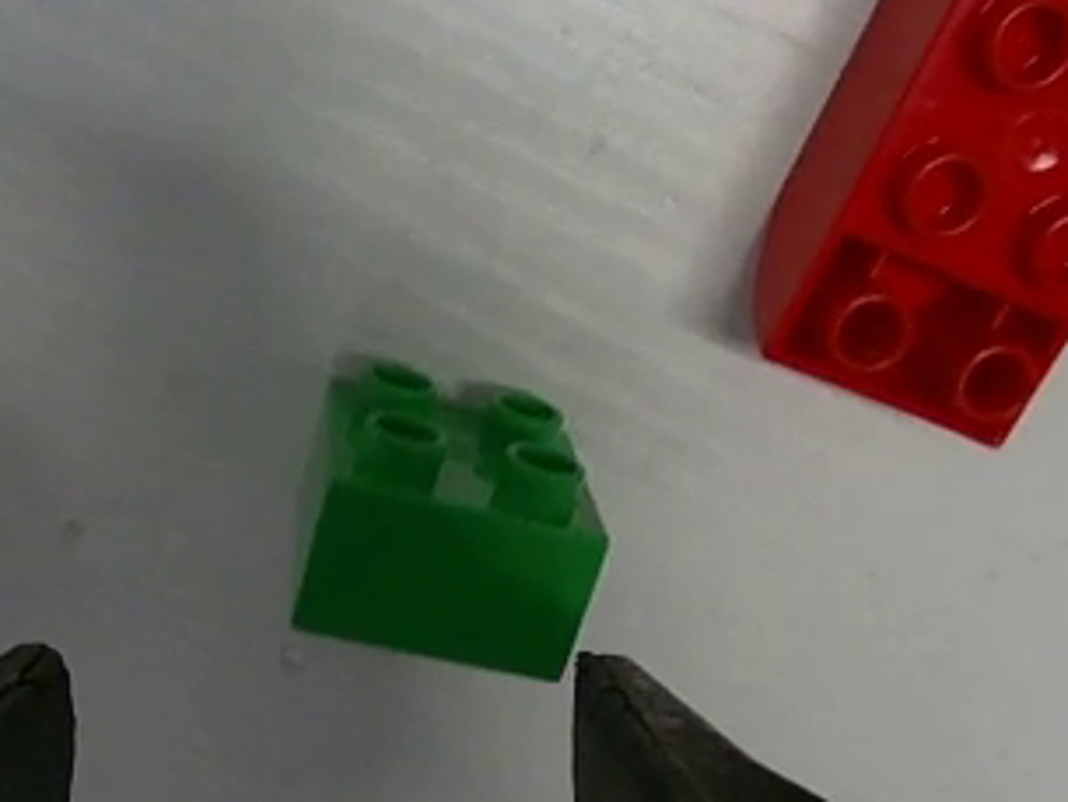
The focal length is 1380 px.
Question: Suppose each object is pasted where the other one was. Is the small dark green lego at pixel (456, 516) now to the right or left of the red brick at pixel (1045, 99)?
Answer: Right.

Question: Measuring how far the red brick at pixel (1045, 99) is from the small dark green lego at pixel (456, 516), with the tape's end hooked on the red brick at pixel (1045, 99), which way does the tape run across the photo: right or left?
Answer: Left.

